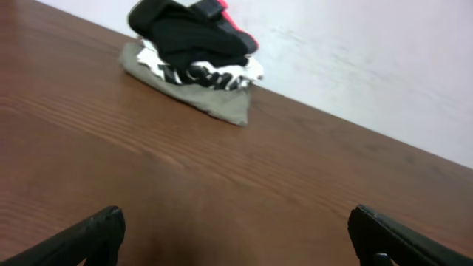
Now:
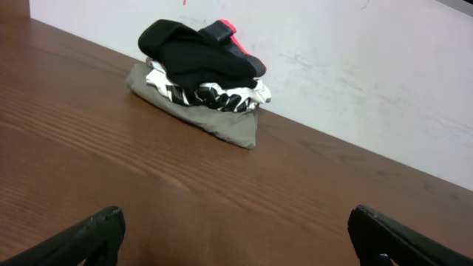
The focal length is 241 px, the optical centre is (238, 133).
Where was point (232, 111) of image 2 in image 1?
[224, 90]
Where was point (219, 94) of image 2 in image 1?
[210, 72]
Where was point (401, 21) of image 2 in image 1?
out of view
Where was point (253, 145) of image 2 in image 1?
[245, 122]
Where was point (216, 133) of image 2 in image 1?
[208, 111]
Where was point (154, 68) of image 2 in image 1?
[145, 46]
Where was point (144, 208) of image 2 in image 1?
[141, 184]
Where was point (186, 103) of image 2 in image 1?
[178, 81]
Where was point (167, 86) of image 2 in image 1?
[159, 66]
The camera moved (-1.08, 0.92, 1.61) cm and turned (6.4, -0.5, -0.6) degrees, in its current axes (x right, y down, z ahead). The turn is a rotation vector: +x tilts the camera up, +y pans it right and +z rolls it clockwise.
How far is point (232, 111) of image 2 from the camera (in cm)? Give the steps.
In image 1: (224, 90)
Lens distortion: small
Corrected for the turn = (224, 90) rotated by (-6.4, 0.5, 0.6) degrees = (227, 117)
Disparity in y = 117 - 111 = 6 px, too small to triangulate
Estimated depth ≈ 44.4 cm
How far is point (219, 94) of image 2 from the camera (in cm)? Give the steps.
In image 1: (210, 72)
Lens distortion: small
Corrected for the turn = (210, 72) rotated by (-6.4, 0.5, 0.6) degrees = (213, 100)
Disparity in x = 213 - 219 = -6 px, too small to triangulate
Estimated depth ≈ 43.3 cm
